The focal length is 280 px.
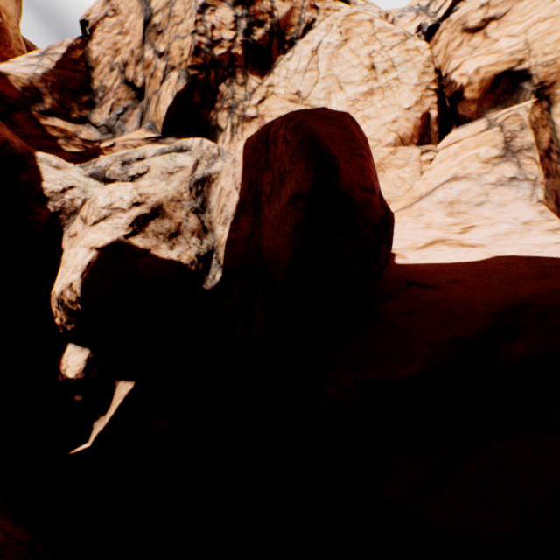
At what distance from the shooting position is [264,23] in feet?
54.8

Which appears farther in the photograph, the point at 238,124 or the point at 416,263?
the point at 238,124

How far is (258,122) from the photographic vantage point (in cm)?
1473

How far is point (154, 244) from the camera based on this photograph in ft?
18.4

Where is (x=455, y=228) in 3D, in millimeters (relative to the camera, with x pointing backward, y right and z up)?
(-7230, 4530, 1322)

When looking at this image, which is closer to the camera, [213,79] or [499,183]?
[499,183]

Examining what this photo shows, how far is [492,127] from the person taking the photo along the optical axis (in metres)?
11.4

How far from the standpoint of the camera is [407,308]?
14.9ft

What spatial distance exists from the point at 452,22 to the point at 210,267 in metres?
22.3

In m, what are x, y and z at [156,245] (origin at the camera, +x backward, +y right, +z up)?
(-5.61, -2.48, 0.69)

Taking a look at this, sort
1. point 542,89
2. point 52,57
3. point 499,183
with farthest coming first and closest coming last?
point 52,57, point 542,89, point 499,183

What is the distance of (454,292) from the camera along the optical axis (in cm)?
461

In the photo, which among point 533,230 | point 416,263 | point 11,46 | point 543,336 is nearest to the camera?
point 543,336

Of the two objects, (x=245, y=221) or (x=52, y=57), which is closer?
(x=245, y=221)

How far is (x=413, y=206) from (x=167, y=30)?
58.4ft

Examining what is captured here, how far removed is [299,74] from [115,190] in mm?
15421

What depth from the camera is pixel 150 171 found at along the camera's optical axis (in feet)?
25.1

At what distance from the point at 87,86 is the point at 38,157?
47.9 ft

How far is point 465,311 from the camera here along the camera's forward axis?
4109mm

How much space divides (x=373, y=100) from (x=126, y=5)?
17827 millimetres

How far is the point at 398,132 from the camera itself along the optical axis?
13.3 meters

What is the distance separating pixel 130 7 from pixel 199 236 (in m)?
22.3

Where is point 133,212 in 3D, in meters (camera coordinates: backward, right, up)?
(-5.62, -2.94, 1.36)
